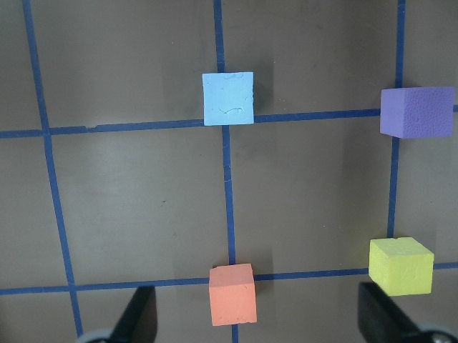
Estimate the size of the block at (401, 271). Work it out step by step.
Actual size ≈ 8.0 cm
Edges: (401, 238), (401, 294)
Apparent size = 294 - 238 = 56 px
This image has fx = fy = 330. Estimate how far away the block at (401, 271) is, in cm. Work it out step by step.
Depth = focal length * actual size / apparent size = 330 * 8.0 / 56 = 47.1 cm
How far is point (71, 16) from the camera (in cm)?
42.5
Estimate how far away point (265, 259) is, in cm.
49.9
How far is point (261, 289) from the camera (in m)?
0.51
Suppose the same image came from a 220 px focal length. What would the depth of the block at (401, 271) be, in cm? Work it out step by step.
Depth = focal length * actual size / apparent size = 220 * 8.0 / 56 = 31.4 cm
